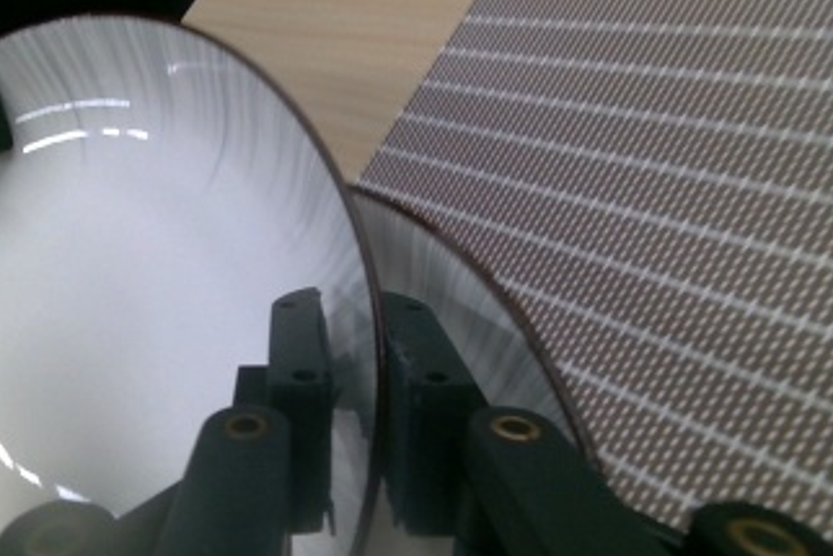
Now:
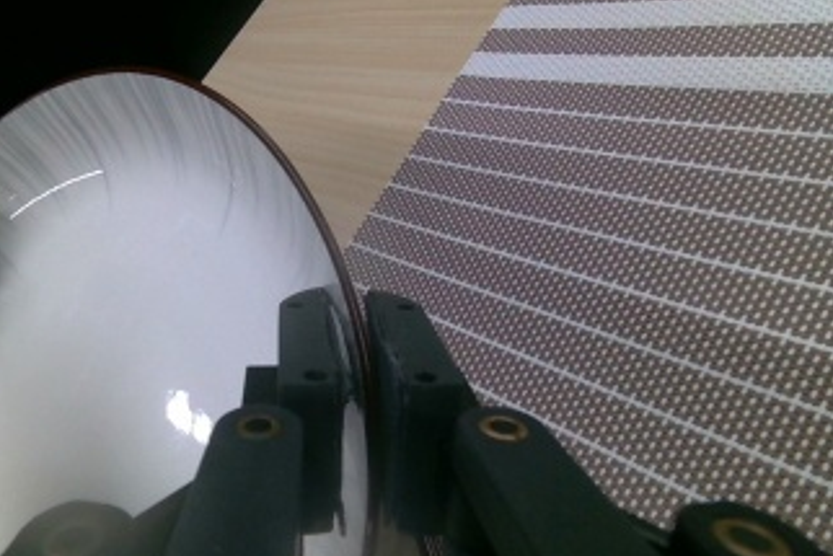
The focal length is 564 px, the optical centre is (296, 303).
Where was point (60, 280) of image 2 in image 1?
[86, 148]
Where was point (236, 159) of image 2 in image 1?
moved
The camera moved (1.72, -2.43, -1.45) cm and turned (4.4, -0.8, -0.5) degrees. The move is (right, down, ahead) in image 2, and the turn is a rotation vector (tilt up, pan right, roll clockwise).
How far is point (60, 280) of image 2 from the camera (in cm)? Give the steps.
Same point in image 1: (86, 148)
Lens distortion: small
With the camera's turn undone = (86, 148) rotated by (-4.4, 0.8, 0.5) degrees = (100, 193)
Parallax in y = 193 - 280 = -87 px
Pixels from centre = 193 - 303 = -110 px
Depth = (focal length * move down - pixels from centre * move ahead) / parallax = (564 * (-2.43) - (-110) * (-1.45)) / (-87) = (-1370.52 - 159.5) / (-87) = -1530.02 / (-87) = 17.6 cm
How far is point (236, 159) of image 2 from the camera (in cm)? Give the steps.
Same point in image 1: it moved, so can't triangulate
Estimated depth ~ 13.2 cm
